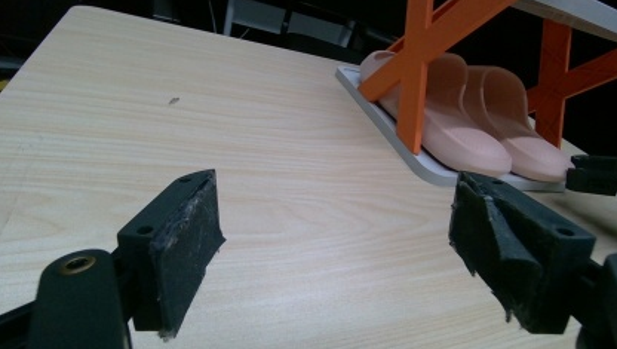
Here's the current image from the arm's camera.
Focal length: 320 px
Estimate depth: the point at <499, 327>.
19.5 centimeters
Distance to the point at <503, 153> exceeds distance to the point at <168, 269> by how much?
25.8 centimeters
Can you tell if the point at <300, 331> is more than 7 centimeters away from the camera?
Yep
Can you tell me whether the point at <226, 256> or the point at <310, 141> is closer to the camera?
The point at <226, 256>
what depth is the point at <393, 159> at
32.5 centimeters
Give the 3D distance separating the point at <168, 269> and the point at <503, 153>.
34.6 centimeters
